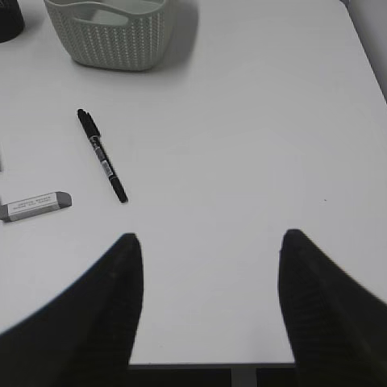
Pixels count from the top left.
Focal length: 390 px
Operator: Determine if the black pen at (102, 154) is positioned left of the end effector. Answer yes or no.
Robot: yes
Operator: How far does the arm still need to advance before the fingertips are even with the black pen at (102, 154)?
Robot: 0.297 meters.
